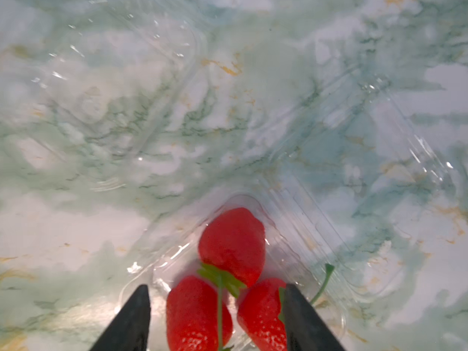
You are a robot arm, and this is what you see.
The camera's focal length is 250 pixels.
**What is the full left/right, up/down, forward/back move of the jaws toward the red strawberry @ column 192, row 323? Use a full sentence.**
For the tool tip to get to the red strawberry @ column 192, row 323, move it 9 mm left, 51 mm down and 23 mm forward.

